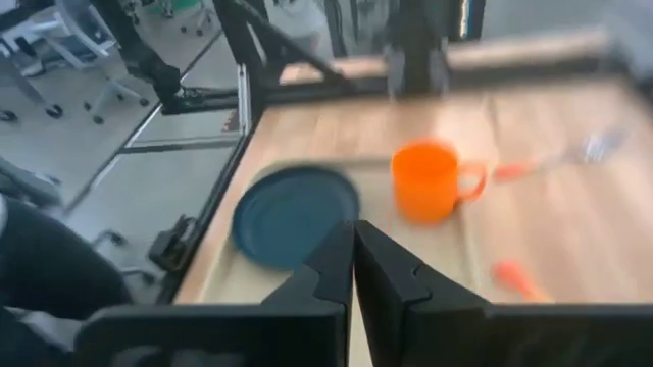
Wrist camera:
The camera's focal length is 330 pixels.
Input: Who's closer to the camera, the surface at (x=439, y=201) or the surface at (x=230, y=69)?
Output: the surface at (x=439, y=201)
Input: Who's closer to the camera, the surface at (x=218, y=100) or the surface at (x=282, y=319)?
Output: the surface at (x=282, y=319)
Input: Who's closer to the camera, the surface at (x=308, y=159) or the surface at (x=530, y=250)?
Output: the surface at (x=530, y=250)
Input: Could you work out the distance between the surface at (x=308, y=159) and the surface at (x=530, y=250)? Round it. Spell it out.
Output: fifteen inches
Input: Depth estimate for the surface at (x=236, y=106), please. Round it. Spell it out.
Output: thirty-one inches
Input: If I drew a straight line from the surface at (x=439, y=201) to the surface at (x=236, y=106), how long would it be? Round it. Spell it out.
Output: twenty-two inches
